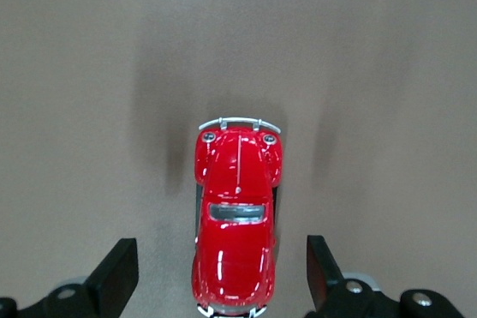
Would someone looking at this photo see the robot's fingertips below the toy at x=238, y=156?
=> yes
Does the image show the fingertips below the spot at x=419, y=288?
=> no
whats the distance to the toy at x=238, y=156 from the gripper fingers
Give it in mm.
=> about 47 mm
